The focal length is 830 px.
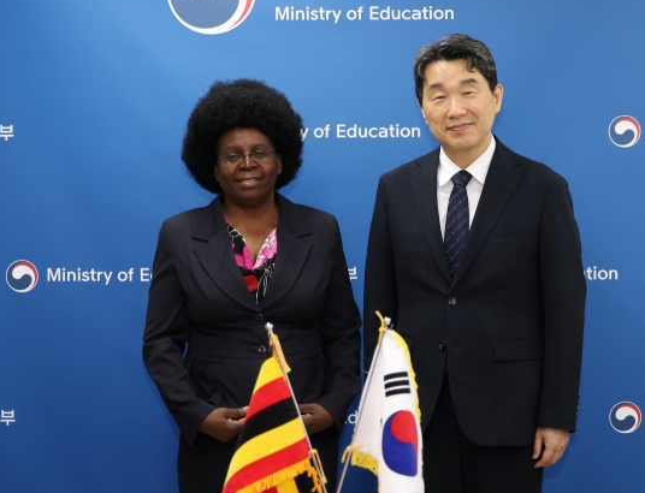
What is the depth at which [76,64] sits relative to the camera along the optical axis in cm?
310

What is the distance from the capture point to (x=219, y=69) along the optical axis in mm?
3080

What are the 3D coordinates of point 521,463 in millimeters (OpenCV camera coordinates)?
(498, 543, 2059)

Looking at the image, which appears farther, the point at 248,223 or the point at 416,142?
the point at 416,142

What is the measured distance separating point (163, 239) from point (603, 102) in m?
1.74

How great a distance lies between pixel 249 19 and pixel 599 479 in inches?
85.8

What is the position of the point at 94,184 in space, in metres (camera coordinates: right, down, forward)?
(-0.86, -0.23, 3.13)

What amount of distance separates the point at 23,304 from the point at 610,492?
234cm

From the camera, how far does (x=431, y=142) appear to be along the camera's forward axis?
3.11 meters

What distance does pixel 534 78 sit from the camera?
3.02 meters

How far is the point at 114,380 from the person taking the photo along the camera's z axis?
3.18 meters

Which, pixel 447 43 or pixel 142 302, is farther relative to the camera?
pixel 142 302

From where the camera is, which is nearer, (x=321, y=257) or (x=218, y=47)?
(x=321, y=257)

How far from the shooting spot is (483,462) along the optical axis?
2.05 meters

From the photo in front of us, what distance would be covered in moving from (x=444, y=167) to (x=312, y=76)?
3.51 ft

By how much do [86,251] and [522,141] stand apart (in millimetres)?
1696

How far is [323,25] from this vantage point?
3.06 m

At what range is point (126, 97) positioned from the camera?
122 inches

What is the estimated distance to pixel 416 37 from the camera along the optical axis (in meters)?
3.05

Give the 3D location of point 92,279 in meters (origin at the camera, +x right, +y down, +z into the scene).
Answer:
(-0.87, 0.13, 3.15)

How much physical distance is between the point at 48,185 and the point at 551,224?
1.95m
